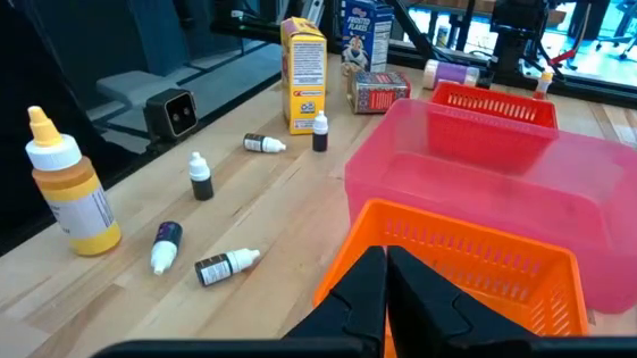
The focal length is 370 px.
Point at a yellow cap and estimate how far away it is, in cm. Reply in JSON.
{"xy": [48, 136], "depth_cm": 24.3}
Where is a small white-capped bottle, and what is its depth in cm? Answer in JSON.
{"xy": [217, 267], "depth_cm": 27.6}
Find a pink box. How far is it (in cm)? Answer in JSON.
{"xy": [566, 193], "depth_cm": 41.3}
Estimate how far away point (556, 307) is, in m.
0.24
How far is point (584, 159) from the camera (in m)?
0.39
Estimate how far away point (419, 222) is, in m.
0.28
